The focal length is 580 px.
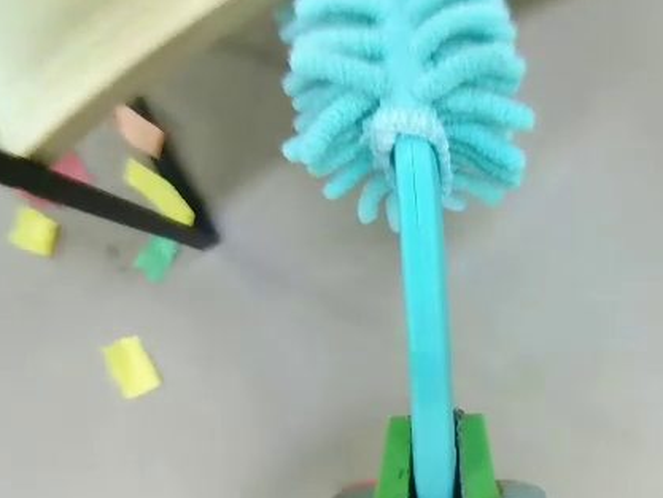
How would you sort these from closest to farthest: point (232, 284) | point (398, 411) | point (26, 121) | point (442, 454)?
point (442, 454) < point (26, 121) < point (398, 411) < point (232, 284)

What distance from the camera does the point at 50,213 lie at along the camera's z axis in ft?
1.09

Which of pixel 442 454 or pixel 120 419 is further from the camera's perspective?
pixel 120 419

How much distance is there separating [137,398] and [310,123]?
0.23 meters

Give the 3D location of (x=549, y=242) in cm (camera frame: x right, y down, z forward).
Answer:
(11.2, -0.4, 28.2)

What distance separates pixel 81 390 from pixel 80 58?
22.4 centimetres

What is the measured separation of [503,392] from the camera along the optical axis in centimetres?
27.7

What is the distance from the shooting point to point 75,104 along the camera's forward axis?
15.3 centimetres

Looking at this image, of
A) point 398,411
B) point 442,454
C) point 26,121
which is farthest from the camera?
point 398,411

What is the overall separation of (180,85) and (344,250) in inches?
5.57

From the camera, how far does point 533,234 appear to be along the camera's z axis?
284 millimetres

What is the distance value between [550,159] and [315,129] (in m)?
0.19

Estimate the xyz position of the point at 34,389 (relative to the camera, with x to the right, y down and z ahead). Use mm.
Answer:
(-188, 83, 321)

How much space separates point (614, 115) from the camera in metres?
0.28

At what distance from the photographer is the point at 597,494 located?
0.26 metres

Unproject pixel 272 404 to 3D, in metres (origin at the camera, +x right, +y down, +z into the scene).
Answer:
(-0.032, 0.081, 0.295)

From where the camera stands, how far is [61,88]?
0.507 feet

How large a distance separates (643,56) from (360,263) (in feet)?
0.66

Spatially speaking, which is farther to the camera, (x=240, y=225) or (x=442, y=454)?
(x=240, y=225)

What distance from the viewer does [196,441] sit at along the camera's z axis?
0.984ft

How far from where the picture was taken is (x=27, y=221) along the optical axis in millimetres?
331

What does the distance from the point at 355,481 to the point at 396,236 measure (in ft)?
0.43
